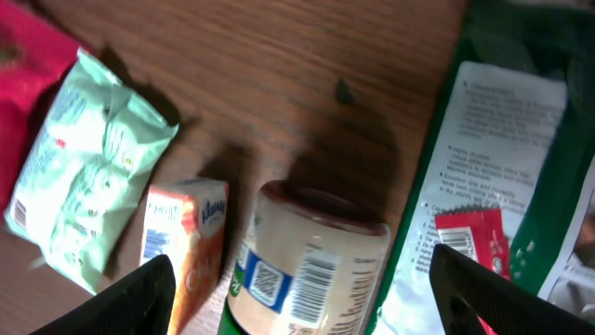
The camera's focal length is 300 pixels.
Question: Report the vector from the camera to the green package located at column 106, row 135 as three numbers in cm, with axes x right, y down, z forward.
Answer: -10.6, -1.7, 16.9

